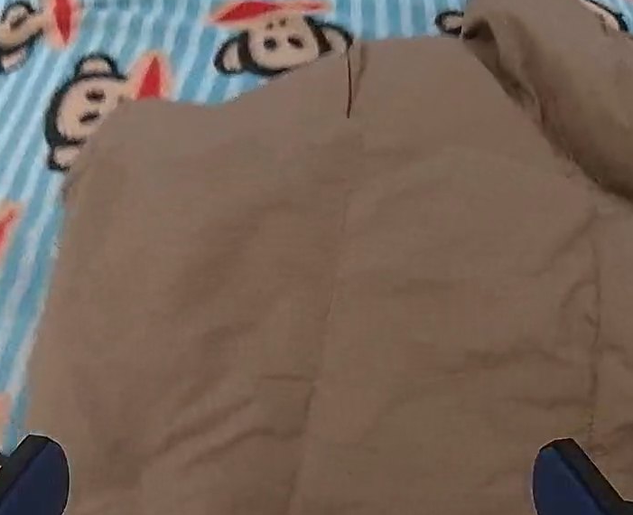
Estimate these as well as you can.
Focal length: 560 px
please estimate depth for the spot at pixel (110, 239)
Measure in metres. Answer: The camera is 0.186 m from the spot at pixel (110, 239).
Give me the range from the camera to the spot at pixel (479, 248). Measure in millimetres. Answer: I'd estimate 198 mm.
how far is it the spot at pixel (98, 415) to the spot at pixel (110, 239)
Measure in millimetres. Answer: I get 61 mm.
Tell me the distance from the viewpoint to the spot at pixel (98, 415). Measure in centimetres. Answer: Looks like 16.6 cm.
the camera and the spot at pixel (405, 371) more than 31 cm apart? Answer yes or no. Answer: no
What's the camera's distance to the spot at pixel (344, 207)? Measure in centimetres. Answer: It's about 20.3 cm away.
